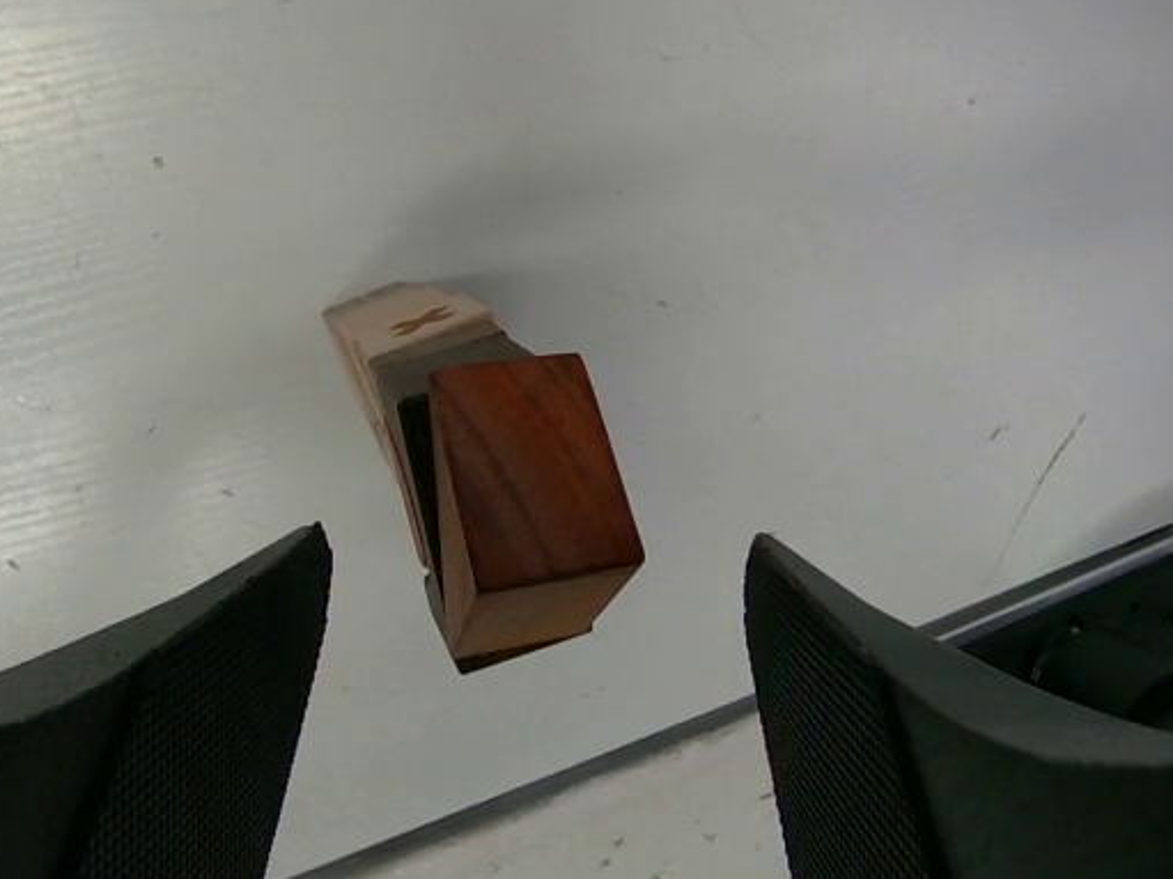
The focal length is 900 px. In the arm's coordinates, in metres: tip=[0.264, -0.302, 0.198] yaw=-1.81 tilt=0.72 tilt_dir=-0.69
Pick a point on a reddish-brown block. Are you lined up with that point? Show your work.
Reddish-brown block: at (533, 487)
Where the gripper would land if it went straight down: (531, 540)
Gap right in the picture ≈ 0.002 m
Gap up in the picture ≈ 0.007 m
Picture right, in the arm's axes = (cos(yaw), sin(yaw)) = (cos(-1.81), sin(-1.81)) = (-0.237, -0.972)
Picture up, in the arm's axes = (-sin(yaw), cos(yaw)) = (0.972, -0.237)
Move = gap right * picture right + gap up * picture up = 0.002 * (-0.237, -0.972) + 0.007 * (0.972, -0.237) = (0.006, -0.004) m
Goal = tip + move = (0.264, -0.302) + (0.006, -0.004) = (0.270, -0.306) m
Distance to move = sqrt(0.006^2 + (-0.004)^2) = 0.007 m
Lined up (within 0.02 m)? 0.007 < 0.02, so yes
